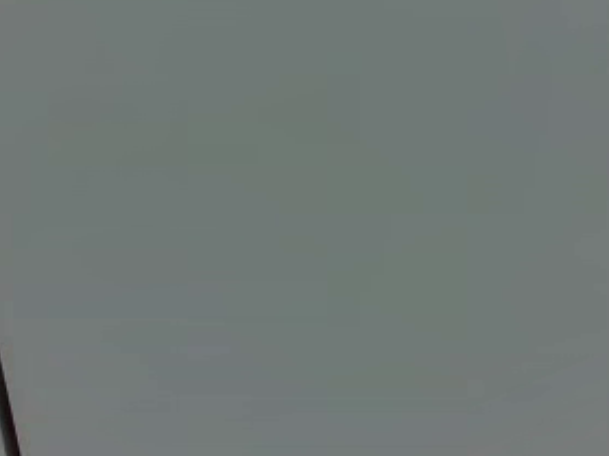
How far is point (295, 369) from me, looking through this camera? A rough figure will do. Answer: 36 centimetres.
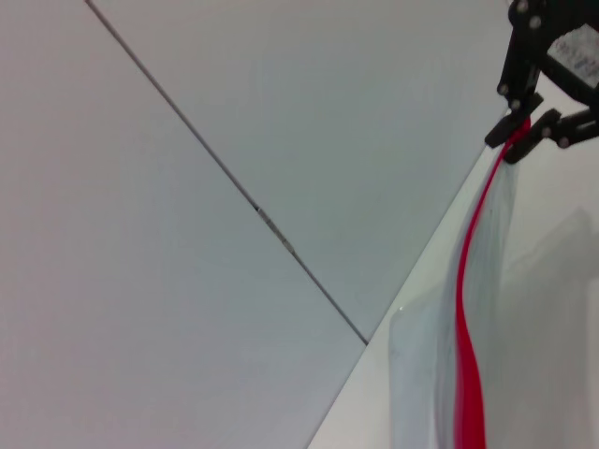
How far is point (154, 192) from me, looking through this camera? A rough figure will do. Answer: 36 centimetres.
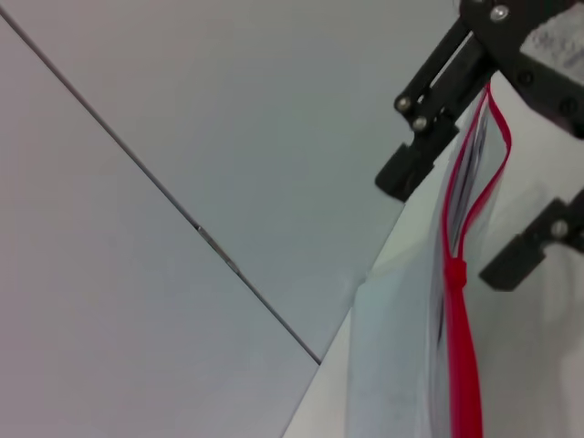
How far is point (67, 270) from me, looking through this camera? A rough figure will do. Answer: 32 centimetres.
